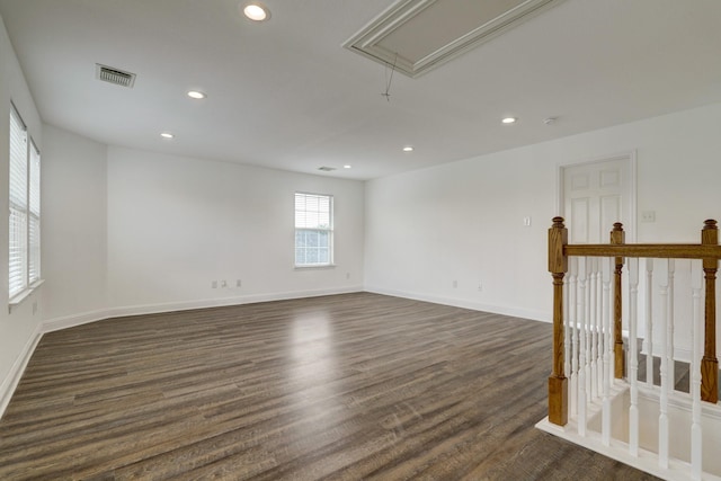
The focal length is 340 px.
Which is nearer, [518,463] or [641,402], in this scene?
[518,463]

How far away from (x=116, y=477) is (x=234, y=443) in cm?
52

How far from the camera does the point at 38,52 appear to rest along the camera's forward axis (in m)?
2.52

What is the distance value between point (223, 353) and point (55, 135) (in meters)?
3.50

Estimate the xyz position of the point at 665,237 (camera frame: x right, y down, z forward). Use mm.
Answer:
(3246, -36, 3656)

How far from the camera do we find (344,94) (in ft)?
10.4

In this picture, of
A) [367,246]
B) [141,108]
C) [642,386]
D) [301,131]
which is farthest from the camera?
[367,246]

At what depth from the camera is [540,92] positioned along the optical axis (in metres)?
3.13

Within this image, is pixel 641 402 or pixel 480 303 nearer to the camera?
pixel 641 402

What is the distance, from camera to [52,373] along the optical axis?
281cm

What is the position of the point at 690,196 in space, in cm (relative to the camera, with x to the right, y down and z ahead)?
(337, -45, 351)

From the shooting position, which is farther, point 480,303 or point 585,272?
point 480,303

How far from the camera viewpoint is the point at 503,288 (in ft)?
17.0

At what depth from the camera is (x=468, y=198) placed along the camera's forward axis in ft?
18.6

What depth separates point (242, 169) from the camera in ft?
20.0

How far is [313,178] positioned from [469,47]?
16.1 feet

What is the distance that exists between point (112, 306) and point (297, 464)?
15.0 feet

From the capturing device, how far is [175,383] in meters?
2.63

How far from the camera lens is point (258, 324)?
4504 mm

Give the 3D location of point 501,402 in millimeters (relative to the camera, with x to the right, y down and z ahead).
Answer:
(960, 1102, 2332)

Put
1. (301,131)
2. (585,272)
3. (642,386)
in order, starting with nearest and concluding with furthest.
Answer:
1. (585,272)
2. (642,386)
3. (301,131)

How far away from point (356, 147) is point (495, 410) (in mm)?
3784

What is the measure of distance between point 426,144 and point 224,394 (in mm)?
3922
